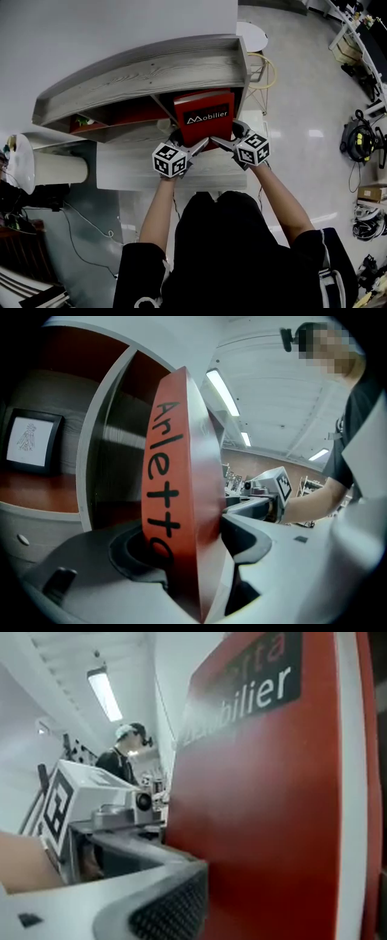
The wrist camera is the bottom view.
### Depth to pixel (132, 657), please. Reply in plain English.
Depth: 2.434m.

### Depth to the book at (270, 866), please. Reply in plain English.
Depth: 0.096m.

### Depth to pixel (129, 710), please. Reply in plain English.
Depth: 3.685m.

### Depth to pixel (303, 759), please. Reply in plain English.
Depth: 0.083m.

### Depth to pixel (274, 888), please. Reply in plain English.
Depth: 0.094m.

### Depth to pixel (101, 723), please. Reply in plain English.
Depth: 3.847m.

